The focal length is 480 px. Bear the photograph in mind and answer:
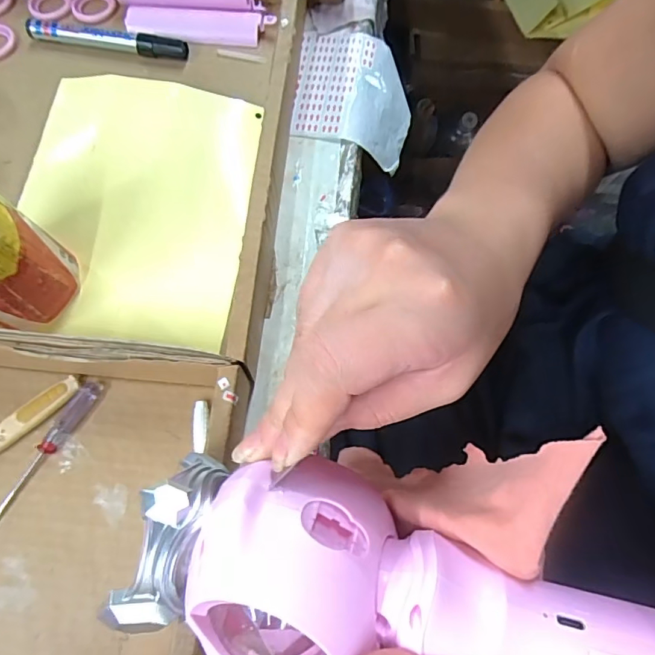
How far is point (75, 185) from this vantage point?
349mm

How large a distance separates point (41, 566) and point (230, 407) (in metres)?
0.15

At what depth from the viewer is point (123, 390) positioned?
0.31m

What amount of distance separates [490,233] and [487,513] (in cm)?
10.8

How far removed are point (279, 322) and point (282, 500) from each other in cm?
18.3

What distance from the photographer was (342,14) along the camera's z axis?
42.9cm

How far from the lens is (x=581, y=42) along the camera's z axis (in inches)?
10.93

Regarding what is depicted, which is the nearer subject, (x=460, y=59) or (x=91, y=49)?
(x=91, y=49)

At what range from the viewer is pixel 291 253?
1.164 feet

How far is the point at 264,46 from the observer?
1.349 feet

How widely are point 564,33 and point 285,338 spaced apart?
2.169ft

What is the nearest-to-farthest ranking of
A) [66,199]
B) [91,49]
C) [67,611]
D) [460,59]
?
[67,611] → [66,199] → [91,49] → [460,59]

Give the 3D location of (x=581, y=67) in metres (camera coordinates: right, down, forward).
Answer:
(0.139, -0.143, 0.276)

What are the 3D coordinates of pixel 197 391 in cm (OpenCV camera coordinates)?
(-8.6, 4.2, 31.3)

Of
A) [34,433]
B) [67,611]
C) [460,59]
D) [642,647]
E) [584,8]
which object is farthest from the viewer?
[460,59]

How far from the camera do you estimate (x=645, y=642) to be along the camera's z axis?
0.525ft

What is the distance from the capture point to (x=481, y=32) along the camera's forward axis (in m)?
0.77

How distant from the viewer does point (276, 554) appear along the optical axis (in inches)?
6.07

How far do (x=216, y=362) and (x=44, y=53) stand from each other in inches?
13.09

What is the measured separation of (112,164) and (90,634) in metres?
0.31

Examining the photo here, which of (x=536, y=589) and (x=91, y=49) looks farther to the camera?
(x=91, y=49)

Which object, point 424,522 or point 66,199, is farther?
point 66,199

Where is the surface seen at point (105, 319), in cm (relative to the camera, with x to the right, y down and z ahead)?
(-15.2, -0.6, 32.5)
